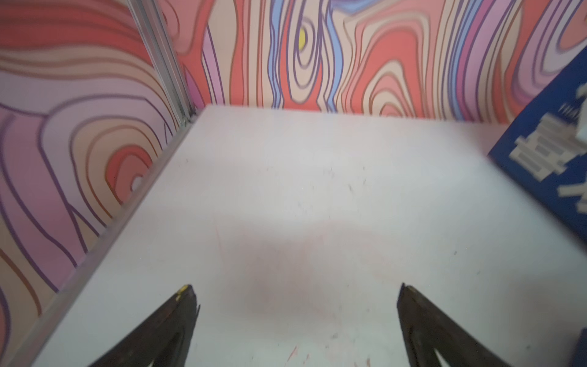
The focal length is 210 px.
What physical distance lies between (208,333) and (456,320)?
253 mm

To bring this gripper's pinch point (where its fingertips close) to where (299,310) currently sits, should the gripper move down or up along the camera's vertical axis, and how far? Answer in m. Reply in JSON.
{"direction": "down", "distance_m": 0.078}

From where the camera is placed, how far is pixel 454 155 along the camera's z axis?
380 mm

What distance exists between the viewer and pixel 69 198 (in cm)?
26.3

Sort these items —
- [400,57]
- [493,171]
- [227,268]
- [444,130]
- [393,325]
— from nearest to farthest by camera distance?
[393,325]
[227,268]
[493,171]
[400,57]
[444,130]

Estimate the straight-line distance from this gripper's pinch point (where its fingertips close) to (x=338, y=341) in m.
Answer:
0.15

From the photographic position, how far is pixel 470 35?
37.2 cm

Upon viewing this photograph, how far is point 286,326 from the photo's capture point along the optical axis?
207mm

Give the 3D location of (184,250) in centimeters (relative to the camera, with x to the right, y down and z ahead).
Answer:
(-13.7, 8.2, 25.5)

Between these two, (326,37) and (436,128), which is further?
(436,128)

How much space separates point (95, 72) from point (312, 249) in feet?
1.23

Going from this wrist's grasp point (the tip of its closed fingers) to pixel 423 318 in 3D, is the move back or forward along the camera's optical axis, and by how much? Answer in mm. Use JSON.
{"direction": "back", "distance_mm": 19}

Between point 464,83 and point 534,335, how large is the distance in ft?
1.37

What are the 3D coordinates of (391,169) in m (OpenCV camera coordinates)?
(0.167, -0.017, 0.354)

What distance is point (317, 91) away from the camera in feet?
1.47

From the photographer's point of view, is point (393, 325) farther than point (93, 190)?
No

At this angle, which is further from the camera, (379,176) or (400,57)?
(400,57)

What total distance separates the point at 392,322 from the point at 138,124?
1.535 feet

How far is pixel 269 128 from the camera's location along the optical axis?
0.42m

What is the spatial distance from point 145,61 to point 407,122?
53.1 cm

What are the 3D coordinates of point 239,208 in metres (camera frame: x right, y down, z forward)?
(-0.080, 0.038, 0.297)

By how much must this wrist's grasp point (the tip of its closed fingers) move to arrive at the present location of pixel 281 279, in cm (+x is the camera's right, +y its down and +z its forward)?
(-1.5, 5.6, 14.0)

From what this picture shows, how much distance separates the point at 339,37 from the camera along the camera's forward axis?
1.248 feet

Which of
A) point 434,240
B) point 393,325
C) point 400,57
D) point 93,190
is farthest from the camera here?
point 400,57

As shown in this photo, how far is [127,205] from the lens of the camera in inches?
13.07

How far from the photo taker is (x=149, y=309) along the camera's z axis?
21.4cm

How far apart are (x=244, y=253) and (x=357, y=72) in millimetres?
386
